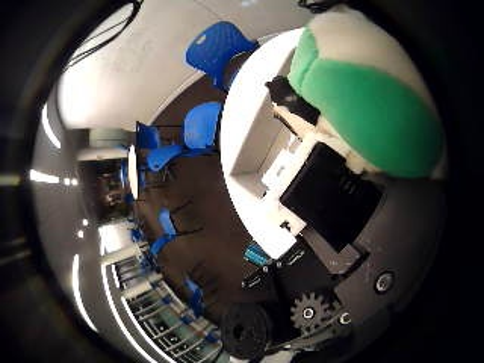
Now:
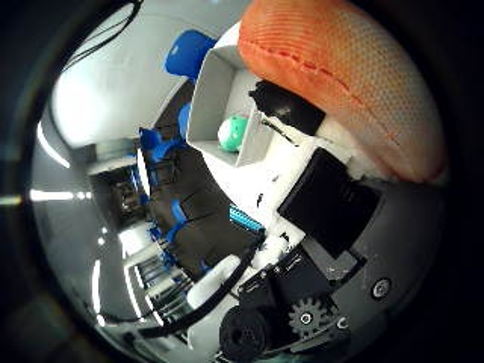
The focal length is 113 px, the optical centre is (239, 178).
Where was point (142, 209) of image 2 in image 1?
[125, 205]
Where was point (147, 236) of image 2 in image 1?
[127, 236]
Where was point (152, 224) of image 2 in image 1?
[133, 224]
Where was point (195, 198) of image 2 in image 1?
[187, 211]
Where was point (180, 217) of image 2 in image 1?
[169, 228]
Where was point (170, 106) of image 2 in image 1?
[173, 104]
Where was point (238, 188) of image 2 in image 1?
[273, 234]
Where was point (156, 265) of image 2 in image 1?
[133, 266]
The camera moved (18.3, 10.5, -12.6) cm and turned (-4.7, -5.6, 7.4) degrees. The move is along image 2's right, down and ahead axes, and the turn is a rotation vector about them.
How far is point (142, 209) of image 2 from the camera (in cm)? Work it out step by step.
In image 1: (125, 205)
Lens distortion: too large to triangulate
Depth: about 523.9 cm
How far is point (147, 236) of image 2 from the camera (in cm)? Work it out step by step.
In image 1: (127, 236)
Lens distortion: too large to triangulate
Depth: about 438.6 cm
